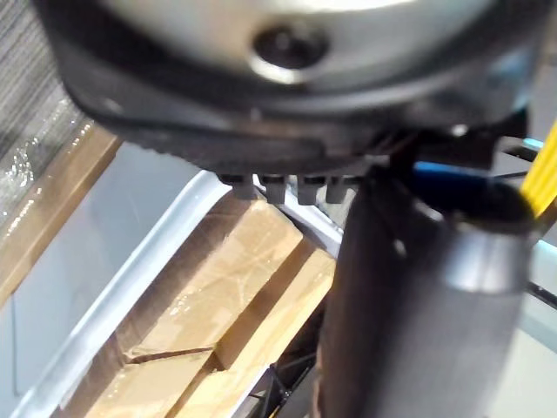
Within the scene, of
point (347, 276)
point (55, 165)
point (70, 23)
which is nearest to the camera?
point (70, 23)

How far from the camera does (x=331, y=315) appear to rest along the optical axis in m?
0.067

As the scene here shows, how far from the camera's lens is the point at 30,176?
581mm

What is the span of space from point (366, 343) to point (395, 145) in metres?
0.042

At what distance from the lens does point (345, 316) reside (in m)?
0.060

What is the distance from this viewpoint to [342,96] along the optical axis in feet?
0.146

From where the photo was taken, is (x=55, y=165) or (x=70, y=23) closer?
(x=70, y=23)

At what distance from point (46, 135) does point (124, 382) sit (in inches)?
22.48

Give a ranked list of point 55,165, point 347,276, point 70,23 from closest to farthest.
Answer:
point 70,23 → point 347,276 → point 55,165

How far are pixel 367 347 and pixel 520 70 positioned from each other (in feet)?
0.192

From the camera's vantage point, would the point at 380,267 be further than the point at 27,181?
No

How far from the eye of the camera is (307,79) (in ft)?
0.144

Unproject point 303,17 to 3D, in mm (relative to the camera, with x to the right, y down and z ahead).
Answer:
(2, -31, 39)

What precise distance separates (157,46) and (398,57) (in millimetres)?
39

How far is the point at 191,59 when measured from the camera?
0.043 metres

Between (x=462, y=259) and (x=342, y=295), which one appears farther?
(x=342, y=295)

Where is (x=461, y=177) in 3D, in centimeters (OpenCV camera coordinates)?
(3.3, -0.9, 5.0)

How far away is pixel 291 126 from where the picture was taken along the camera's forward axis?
4.9 centimetres

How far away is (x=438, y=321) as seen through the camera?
0.044 metres

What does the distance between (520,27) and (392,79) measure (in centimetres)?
2.0

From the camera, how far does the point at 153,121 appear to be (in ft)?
0.162

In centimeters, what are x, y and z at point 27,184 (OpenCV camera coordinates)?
(-60.1, -9.3, 58.3)

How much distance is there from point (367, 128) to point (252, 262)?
0.955 ft
